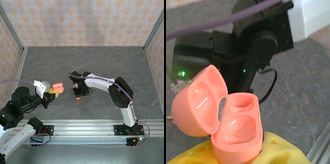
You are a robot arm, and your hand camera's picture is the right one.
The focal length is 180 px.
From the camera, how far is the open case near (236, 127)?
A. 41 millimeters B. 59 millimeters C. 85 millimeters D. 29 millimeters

C

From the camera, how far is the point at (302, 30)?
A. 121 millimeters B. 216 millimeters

B

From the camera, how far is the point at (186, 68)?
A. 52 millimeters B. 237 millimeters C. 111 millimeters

B

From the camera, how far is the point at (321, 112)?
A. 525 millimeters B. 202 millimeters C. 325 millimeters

A

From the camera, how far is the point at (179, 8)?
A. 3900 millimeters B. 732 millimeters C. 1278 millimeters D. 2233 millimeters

B

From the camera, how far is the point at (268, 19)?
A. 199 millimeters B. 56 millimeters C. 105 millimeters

A

